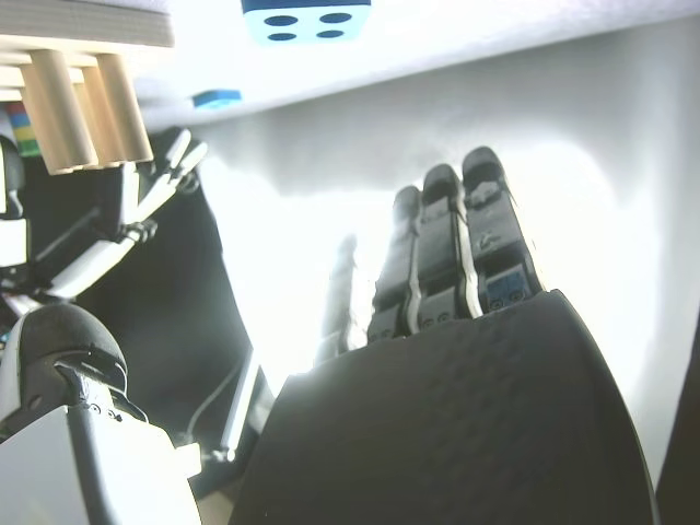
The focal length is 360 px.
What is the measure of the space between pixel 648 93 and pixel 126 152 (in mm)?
312

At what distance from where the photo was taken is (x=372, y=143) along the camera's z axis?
40.3 centimetres

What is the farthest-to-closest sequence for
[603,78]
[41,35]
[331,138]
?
[331,138], [603,78], [41,35]

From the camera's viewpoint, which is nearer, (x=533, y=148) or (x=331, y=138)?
(x=533, y=148)

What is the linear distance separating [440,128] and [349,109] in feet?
0.369

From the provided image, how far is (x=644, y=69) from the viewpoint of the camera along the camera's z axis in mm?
237

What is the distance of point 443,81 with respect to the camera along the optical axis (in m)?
0.327

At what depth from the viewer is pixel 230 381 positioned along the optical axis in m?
0.691

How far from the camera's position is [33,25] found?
0.325 ft

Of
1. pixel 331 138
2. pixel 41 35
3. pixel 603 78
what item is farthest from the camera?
pixel 331 138

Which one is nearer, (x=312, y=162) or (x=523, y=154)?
(x=523, y=154)

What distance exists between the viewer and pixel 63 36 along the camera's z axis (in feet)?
0.345

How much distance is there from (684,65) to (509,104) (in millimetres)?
117

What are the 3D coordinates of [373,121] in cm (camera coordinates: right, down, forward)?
(-0.1, -17.0, 39.0)

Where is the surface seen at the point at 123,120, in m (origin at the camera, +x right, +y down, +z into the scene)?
(-0.094, -0.059, 0.133)

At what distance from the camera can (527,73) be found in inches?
11.25

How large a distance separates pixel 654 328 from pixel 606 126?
0.571 feet

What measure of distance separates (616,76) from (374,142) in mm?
227

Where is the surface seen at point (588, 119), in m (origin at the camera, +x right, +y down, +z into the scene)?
(0.164, -0.122, 0.274)

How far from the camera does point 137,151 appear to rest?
137 mm

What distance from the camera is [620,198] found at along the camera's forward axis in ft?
0.929

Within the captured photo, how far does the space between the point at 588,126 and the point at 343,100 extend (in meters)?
0.247

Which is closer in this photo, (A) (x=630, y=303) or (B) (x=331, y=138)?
(A) (x=630, y=303)
